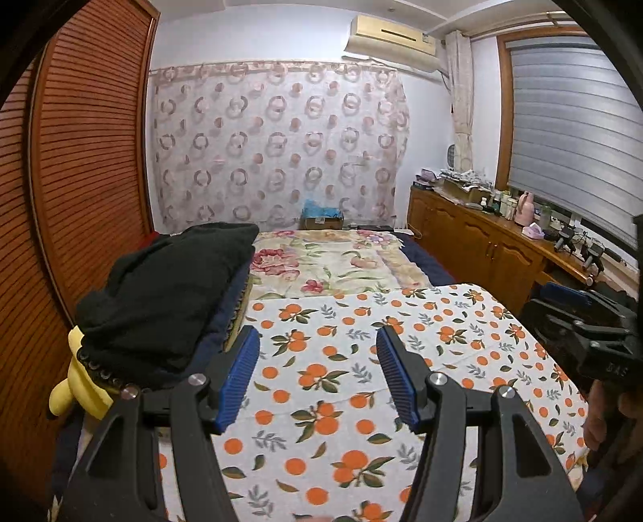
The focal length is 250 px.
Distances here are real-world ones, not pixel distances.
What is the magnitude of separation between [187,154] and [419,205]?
2.12m

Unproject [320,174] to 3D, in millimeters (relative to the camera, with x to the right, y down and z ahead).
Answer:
(4, -787, 2025)

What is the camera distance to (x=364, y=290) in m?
0.97

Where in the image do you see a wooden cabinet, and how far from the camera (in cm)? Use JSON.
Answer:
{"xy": [482, 249], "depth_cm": 138.3}

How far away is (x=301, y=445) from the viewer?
0.700 feet

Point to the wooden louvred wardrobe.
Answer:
(80, 180)

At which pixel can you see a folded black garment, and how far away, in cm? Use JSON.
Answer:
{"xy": [169, 289], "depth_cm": 24.8}

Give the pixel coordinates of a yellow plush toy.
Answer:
[76,382]

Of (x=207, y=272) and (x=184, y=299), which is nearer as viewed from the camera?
(x=184, y=299)

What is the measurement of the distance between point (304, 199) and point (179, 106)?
1.41 m

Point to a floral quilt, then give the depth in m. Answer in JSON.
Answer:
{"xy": [330, 261], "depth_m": 1.211}

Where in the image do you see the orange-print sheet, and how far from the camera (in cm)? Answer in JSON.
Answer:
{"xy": [362, 361], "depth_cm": 32.5}

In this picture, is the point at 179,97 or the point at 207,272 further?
the point at 179,97

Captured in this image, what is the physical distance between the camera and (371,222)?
2.27 meters

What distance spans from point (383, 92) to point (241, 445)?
2390 millimetres

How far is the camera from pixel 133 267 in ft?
0.85

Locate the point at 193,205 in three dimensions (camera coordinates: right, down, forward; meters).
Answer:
(-1.104, -0.533, 1.911)

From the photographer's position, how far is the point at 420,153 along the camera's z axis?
2.06m

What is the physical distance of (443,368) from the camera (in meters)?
0.33

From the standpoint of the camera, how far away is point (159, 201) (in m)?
1.82

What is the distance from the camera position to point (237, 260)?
351 millimetres

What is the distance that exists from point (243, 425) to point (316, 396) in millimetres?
96

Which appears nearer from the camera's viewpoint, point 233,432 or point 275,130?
point 233,432
